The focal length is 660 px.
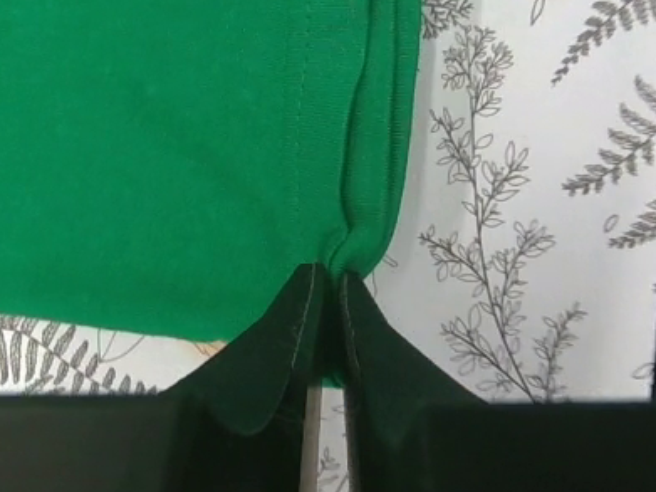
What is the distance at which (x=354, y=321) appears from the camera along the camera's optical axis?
4.31 inches

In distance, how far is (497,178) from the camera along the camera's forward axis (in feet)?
0.567

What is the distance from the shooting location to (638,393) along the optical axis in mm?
183

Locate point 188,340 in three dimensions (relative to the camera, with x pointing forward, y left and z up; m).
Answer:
(0.185, 0.039, -0.026)

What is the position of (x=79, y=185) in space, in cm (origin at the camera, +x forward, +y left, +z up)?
(17.1, 6.5, 1.6)

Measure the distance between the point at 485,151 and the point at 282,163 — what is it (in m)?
0.054

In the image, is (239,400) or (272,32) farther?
(272,32)

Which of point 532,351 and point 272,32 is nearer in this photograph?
point 272,32

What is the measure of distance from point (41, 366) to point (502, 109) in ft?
0.478

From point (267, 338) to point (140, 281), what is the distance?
8.5 cm

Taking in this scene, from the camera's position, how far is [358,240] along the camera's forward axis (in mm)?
160

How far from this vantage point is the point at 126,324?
18.2 centimetres

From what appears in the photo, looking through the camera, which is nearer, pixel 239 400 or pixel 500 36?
pixel 239 400

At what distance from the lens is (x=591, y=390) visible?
0.184 m

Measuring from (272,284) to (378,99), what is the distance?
54 millimetres

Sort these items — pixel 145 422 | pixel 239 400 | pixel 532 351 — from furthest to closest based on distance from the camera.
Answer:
pixel 532 351 > pixel 239 400 > pixel 145 422

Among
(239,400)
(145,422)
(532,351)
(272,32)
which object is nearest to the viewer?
(145,422)

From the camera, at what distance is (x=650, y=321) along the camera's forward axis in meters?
0.179

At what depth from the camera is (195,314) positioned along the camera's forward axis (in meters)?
0.178

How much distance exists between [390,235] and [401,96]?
0.114 feet

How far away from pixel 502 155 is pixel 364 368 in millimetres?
100

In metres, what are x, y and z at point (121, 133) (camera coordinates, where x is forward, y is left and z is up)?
(0.168, 0.053, 0.029)

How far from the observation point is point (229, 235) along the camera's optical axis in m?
0.169
